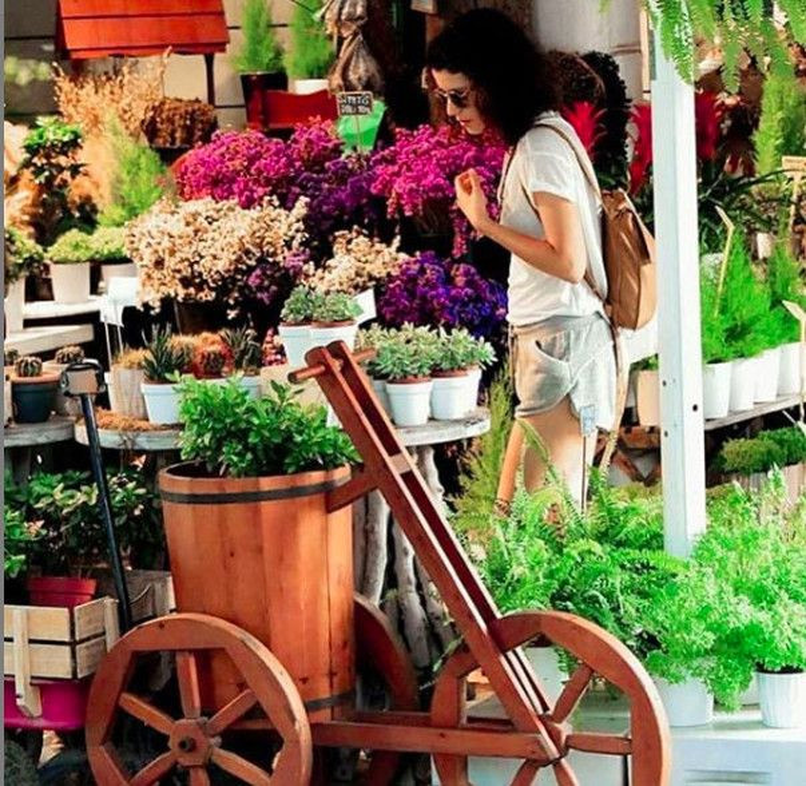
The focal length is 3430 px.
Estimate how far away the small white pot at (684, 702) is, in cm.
721.4
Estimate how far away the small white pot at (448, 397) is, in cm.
846.9
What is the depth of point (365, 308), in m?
8.93
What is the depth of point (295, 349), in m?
8.56
